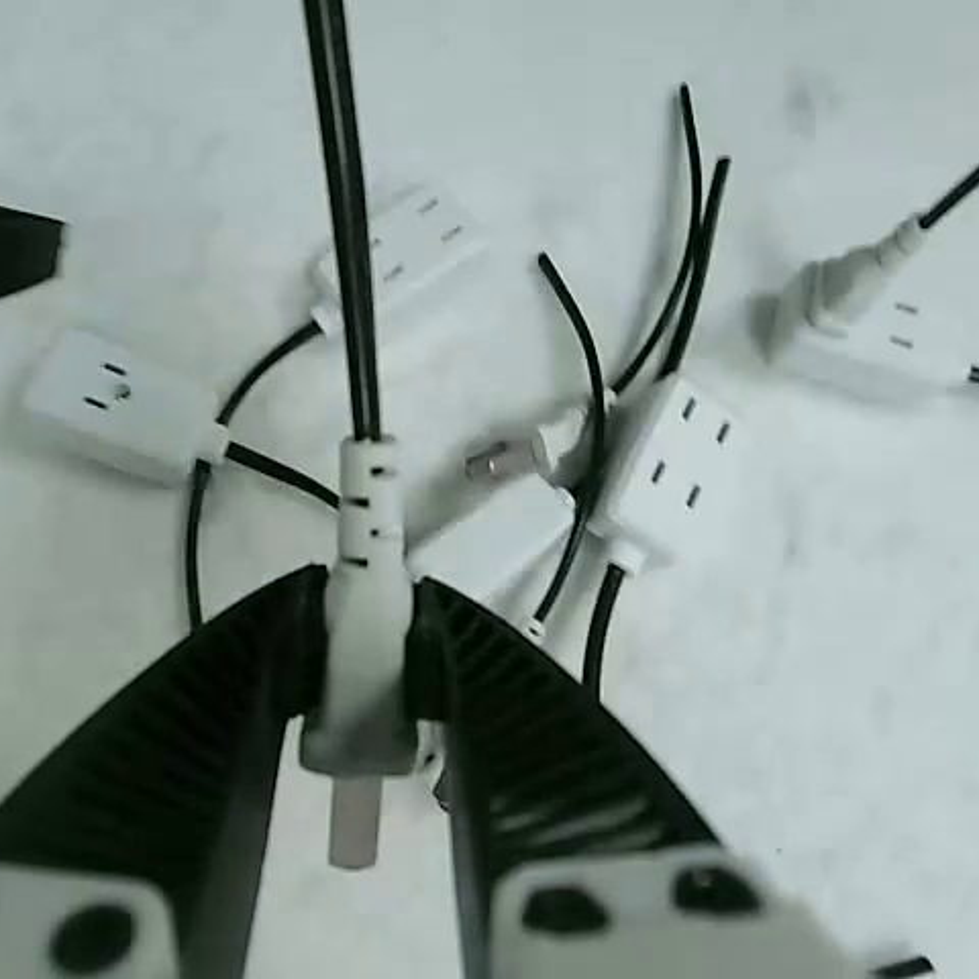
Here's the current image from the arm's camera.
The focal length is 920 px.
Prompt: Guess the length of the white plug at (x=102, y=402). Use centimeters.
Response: 6.0 cm

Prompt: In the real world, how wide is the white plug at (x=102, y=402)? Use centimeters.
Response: 3.3 cm

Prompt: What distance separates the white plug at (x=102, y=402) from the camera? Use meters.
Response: 0.271 m

